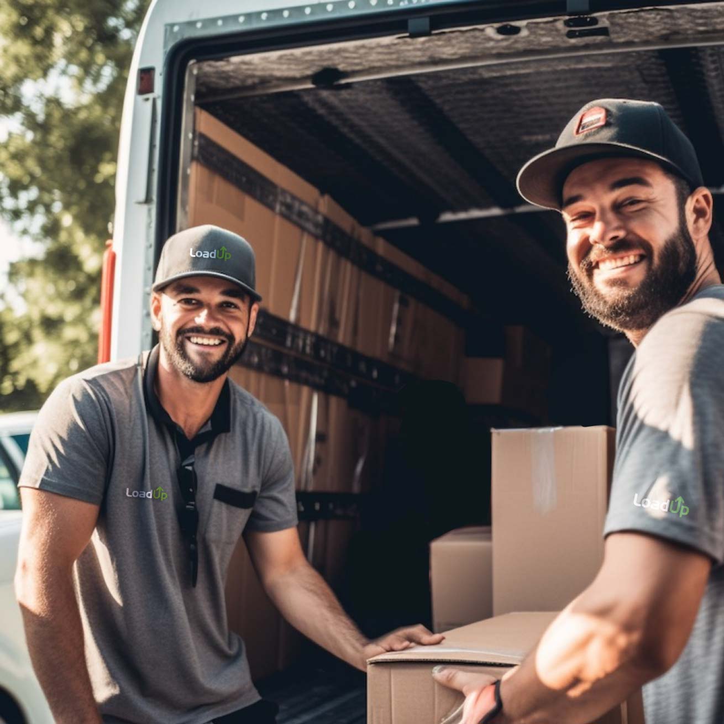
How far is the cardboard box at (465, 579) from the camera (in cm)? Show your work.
Edges: (461, 528), (461, 626)
Actual size ≈ 30.1 cm
Apparent size = 626 - 528 = 98 px
Focal length ≈ 1090 px
Depth = focal length * actual size / apparent size = 1090 * 30.1 / 98 = 334.8 cm
